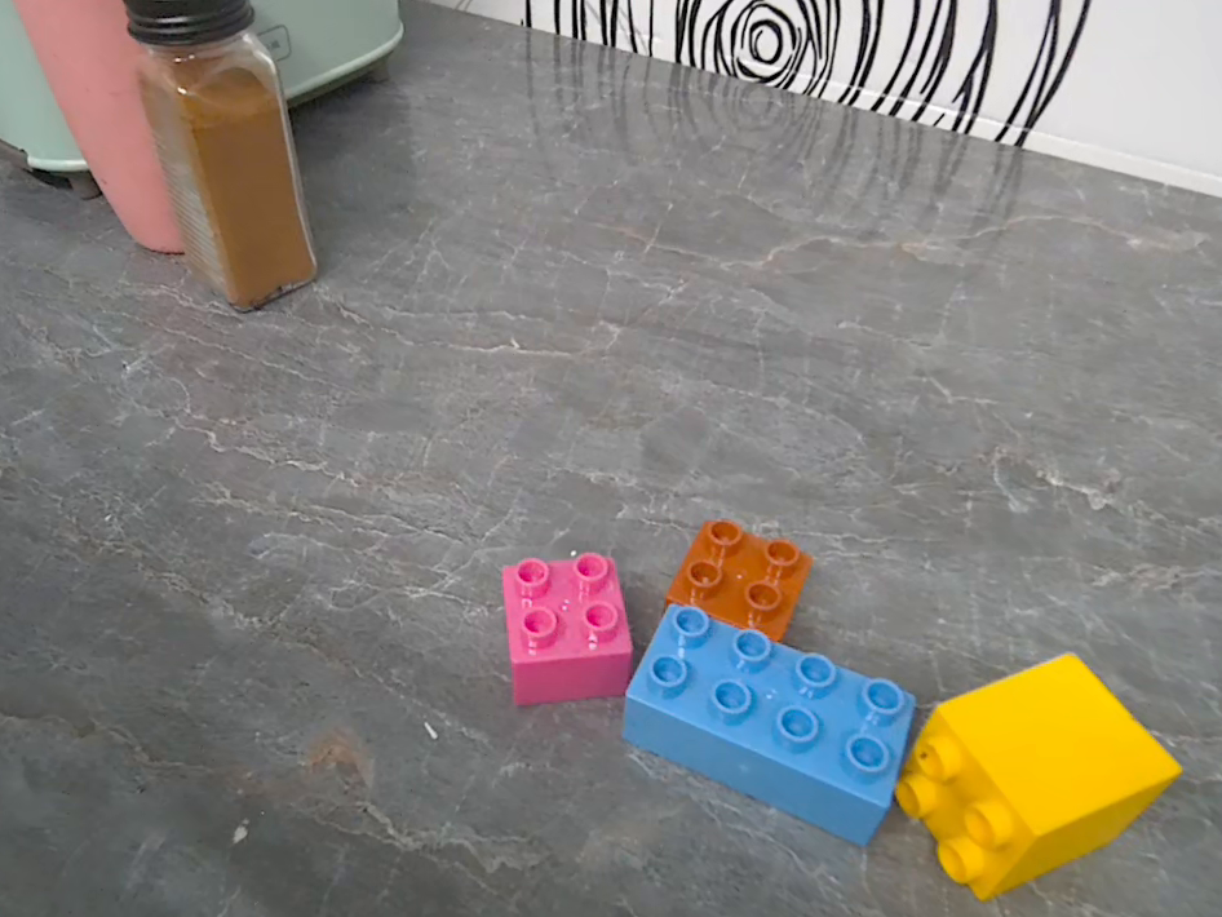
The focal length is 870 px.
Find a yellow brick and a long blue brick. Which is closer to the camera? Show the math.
Yellow brick: at (1035, 771), depth ~ 18.3 cm
Long blue brick: at (742, 707), depth ~ 20.5 cm
Compare the depths: 18.3 < 20.5
Closer to the camera: yellow brick
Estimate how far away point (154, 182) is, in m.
0.357
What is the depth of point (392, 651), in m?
0.248
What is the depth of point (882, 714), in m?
0.203
